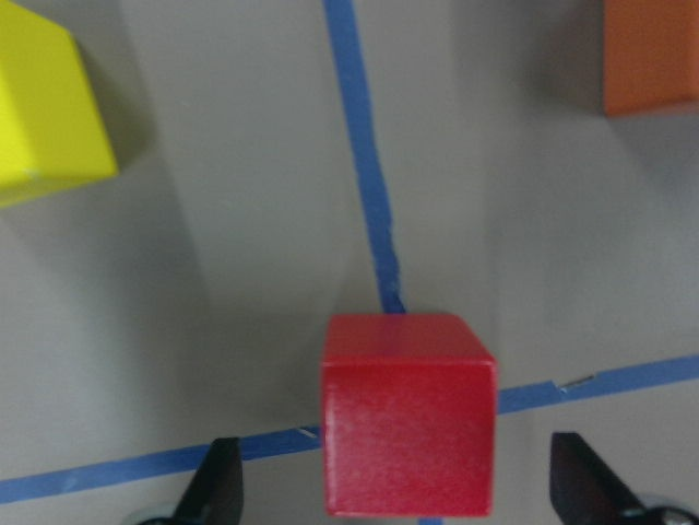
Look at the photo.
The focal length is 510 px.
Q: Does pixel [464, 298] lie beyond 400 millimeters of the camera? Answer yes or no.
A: no
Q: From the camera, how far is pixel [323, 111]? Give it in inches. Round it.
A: 7
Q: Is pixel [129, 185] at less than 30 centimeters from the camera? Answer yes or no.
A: yes
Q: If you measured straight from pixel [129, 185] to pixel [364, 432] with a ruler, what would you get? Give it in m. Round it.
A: 0.12
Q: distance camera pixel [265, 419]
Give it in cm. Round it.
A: 19
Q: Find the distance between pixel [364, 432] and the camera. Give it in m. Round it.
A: 0.14
